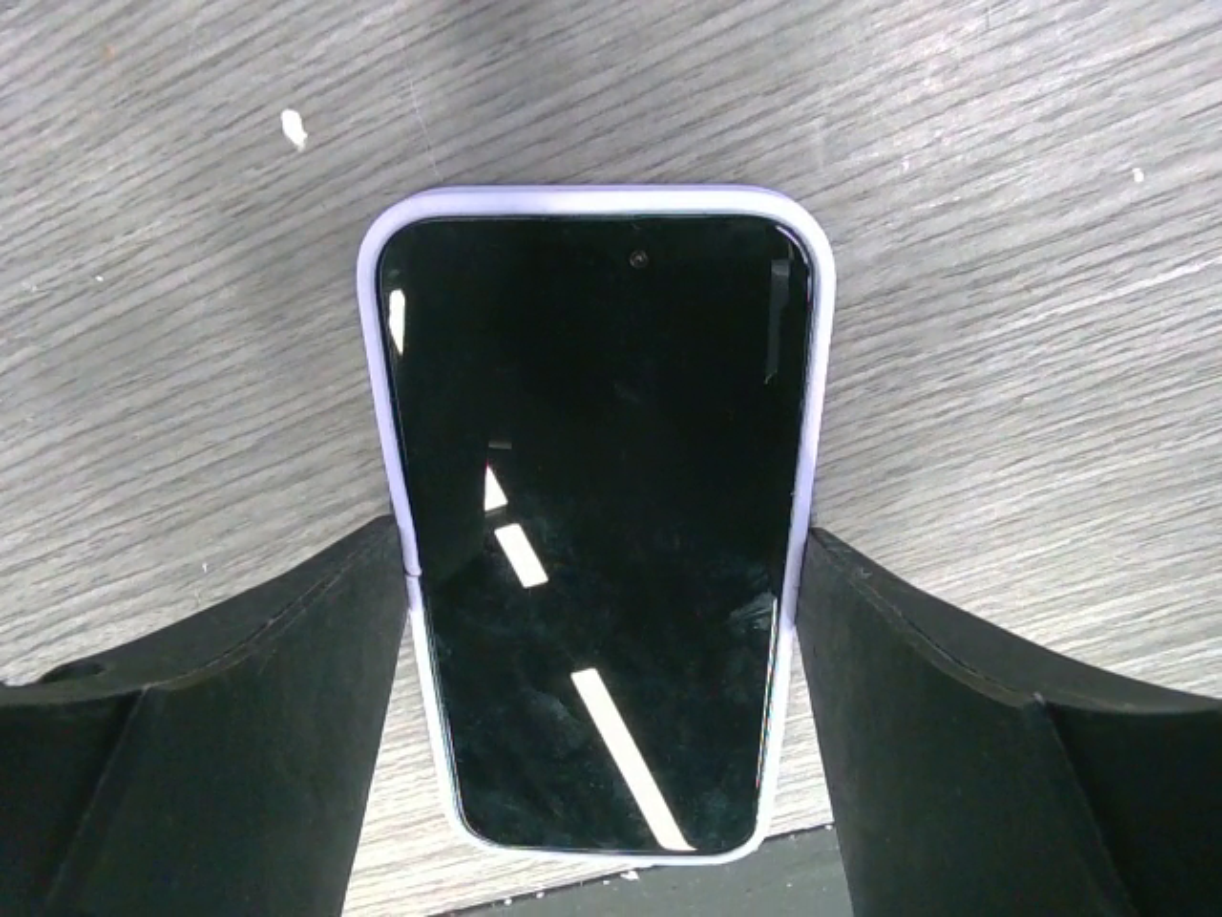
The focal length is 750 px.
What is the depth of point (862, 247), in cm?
12.4
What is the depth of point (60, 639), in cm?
16.6
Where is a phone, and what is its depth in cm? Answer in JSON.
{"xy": [600, 358], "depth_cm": 12.5}
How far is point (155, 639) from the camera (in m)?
0.088
